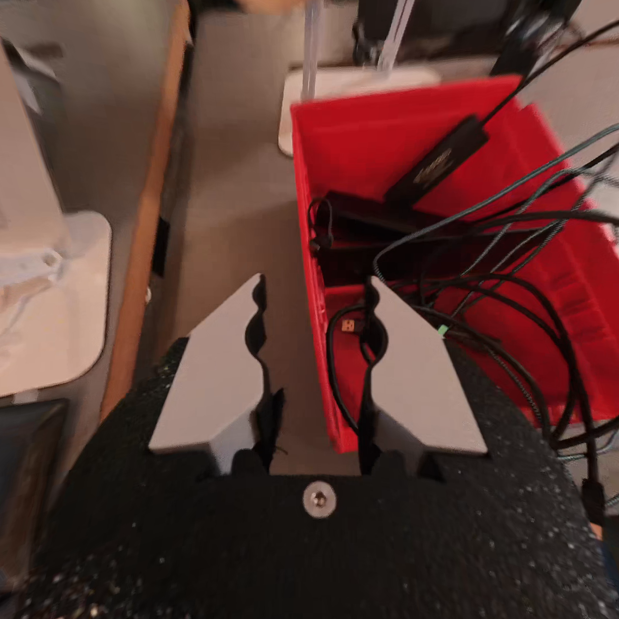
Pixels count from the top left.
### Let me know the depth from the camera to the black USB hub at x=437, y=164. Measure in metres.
0.284 metres.

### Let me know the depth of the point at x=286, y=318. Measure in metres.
0.294 metres.

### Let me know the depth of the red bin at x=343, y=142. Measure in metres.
0.285 metres.

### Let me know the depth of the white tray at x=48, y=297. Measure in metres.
0.257 metres.

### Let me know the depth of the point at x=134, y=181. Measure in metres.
0.304 metres.

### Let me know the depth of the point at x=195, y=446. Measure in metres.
0.063 metres.

